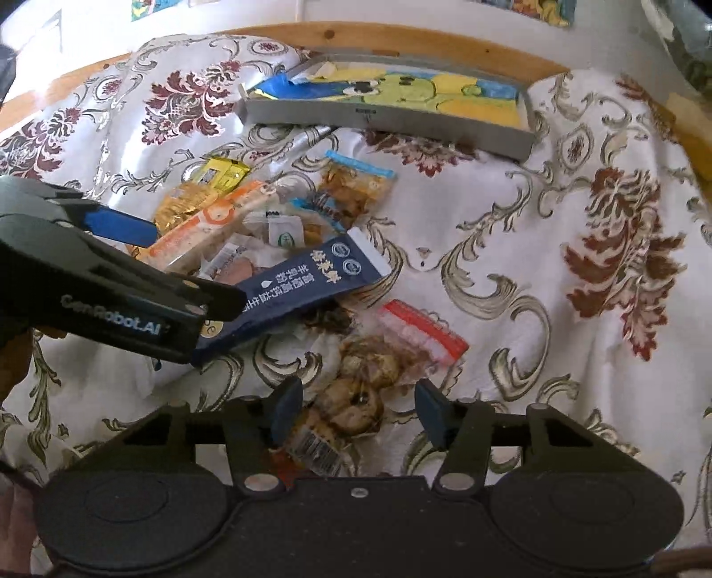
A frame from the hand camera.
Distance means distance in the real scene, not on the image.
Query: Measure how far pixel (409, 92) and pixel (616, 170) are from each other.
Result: Somewhere around 320 millimetres.
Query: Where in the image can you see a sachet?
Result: (307, 285)
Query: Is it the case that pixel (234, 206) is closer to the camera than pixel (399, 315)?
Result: no
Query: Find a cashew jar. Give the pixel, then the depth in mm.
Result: I can't see the cashew jar here.
